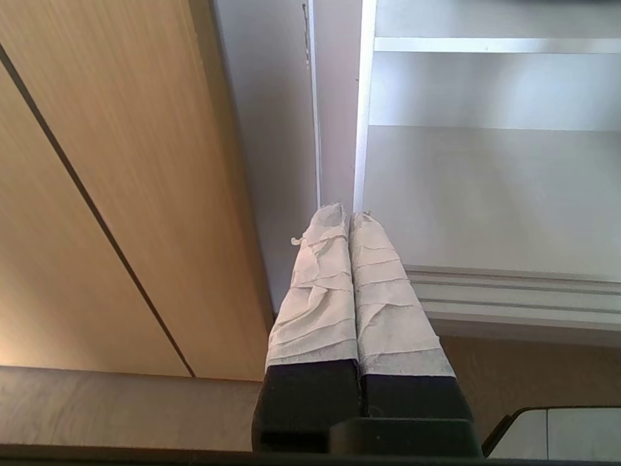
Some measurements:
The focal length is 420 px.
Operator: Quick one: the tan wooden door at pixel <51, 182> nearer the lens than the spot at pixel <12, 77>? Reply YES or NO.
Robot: NO
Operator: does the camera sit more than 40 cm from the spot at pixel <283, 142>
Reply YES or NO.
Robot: YES
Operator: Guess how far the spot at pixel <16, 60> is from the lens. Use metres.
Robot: about 0.497 m
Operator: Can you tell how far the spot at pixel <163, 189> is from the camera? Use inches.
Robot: about 25.1 in
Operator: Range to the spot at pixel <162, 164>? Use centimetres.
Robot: about 60.1 cm
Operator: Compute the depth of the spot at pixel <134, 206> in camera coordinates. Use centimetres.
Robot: about 67.2 cm
